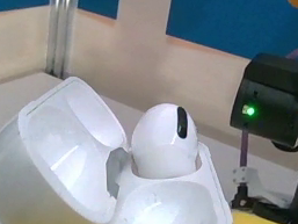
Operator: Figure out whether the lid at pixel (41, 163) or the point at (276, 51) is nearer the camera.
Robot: the lid at pixel (41, 163)
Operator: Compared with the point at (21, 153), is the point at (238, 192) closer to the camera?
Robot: no
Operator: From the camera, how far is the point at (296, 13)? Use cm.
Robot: 70.7 centimetres
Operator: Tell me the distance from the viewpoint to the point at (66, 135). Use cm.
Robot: 7.5 centimetres
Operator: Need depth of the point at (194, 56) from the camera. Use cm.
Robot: 82.2 centimetres
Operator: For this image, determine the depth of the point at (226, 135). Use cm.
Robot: 83.0 centimetres
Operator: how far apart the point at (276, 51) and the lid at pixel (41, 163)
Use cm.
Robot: 72.1 centimetres
